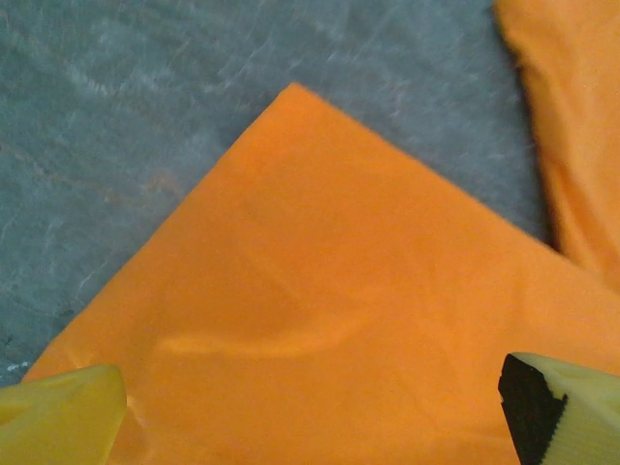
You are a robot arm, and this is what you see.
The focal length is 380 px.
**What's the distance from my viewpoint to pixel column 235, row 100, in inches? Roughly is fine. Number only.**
8

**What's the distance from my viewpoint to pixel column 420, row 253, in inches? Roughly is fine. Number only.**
8

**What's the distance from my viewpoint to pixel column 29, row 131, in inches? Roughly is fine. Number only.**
7

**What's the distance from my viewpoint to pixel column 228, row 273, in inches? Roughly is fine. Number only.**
7

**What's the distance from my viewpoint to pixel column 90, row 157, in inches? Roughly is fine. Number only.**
7

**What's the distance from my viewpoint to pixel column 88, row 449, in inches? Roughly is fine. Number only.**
3

